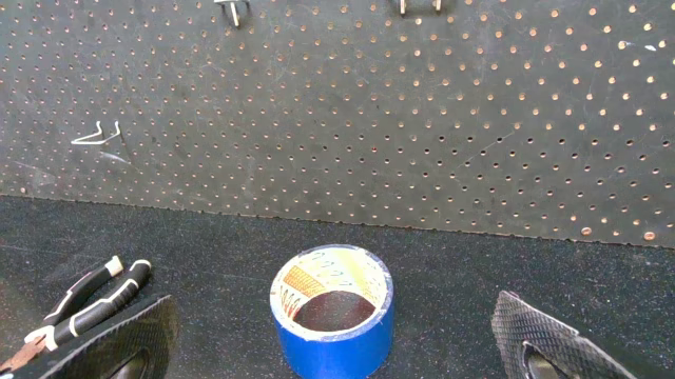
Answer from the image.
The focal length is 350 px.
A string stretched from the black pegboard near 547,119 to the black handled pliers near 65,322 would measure 453 mm.
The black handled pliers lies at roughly 296 mm from the camera.
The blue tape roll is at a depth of 216 mm.
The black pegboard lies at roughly 298 mm from the camera.
